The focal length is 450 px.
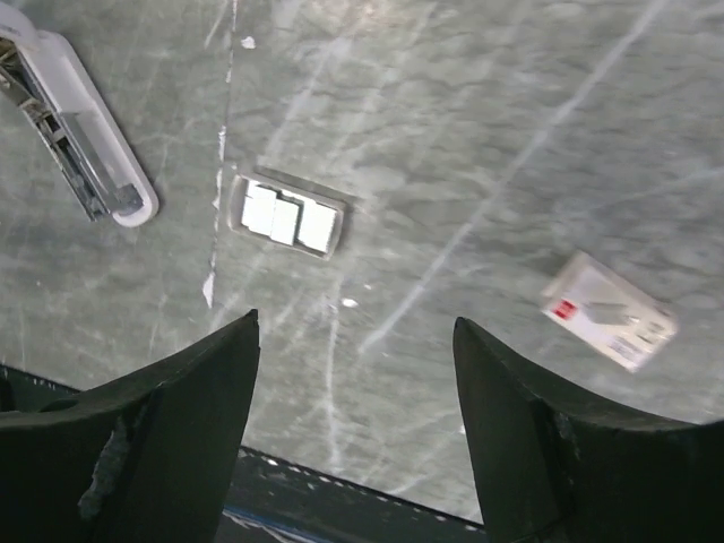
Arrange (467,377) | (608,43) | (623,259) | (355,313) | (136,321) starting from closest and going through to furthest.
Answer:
(467,377)
(608,43)
(623,259)
(355,313)
(136,321)

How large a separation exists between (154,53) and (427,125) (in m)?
0.144

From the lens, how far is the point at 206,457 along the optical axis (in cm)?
10.0

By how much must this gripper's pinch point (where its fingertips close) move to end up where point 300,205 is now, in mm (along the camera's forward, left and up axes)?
(82, 31, 52)

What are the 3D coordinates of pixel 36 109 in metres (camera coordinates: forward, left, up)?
(0.218, 0.165, 0.079)

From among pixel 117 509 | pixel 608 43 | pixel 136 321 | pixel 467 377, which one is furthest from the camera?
pixel 136 321

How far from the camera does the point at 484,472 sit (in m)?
0.105

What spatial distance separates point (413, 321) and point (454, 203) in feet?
0.233

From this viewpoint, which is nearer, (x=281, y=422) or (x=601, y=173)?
(x=601, y=173)

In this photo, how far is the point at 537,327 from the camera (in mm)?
237

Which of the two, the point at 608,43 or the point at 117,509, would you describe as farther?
the point at 608,43

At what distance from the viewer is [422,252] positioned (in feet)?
0.771

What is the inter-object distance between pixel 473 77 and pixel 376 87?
4.5 centimetres

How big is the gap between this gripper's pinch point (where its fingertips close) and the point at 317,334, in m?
0.122

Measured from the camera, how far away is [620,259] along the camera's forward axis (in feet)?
0.710

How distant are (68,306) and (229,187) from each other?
155 millimetres

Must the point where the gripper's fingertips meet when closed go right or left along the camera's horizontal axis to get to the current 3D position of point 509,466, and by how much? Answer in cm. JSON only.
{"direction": "right", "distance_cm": 3.2}

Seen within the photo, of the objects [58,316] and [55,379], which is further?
[55,379]

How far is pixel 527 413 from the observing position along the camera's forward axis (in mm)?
76

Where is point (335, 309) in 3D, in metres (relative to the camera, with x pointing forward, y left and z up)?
(0.258, 0.020, -0.023)

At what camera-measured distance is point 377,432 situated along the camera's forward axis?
285 millimetres

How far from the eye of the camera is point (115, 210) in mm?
237

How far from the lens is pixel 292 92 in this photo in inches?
8.59

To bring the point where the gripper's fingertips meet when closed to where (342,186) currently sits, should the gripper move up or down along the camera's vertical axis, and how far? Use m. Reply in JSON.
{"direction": "up", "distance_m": 0.061}

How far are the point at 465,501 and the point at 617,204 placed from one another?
209mm

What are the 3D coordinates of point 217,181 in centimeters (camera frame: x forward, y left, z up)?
(24.3, 8.4, 4.8)

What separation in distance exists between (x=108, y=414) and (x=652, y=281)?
0.768 feet
